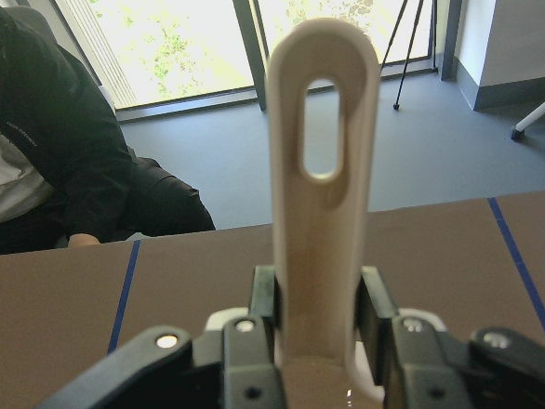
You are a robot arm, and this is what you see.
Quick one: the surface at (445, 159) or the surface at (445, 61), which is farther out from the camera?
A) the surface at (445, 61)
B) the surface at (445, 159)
A
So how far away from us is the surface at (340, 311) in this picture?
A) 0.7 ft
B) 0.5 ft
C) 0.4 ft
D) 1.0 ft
B
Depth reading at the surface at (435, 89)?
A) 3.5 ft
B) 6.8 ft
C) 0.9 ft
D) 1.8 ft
B
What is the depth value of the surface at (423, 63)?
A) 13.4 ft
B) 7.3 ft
B
